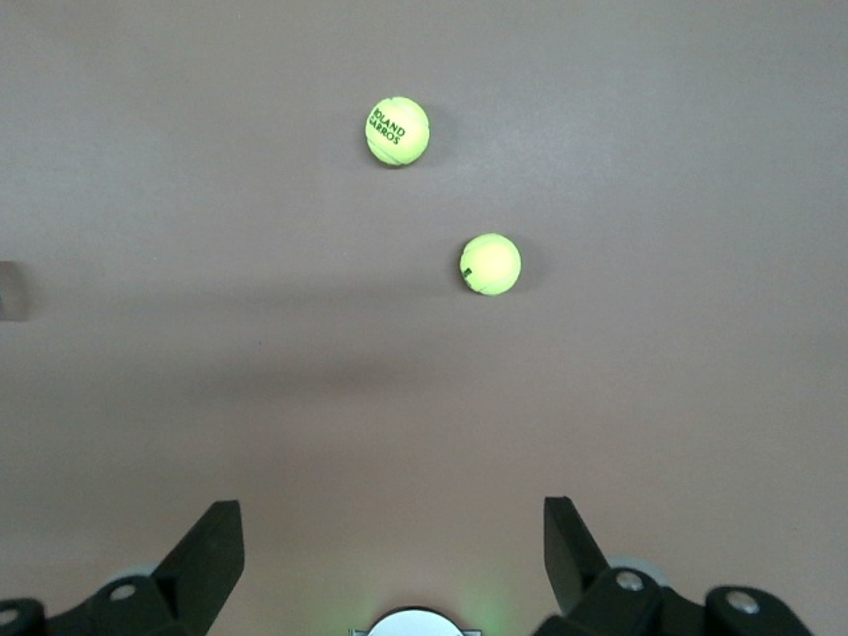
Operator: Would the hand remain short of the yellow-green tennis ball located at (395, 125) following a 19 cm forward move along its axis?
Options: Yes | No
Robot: Yes
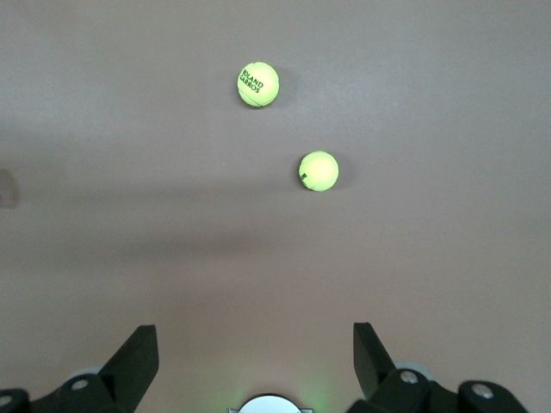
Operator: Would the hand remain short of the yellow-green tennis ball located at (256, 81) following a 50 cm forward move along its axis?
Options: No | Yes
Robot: No
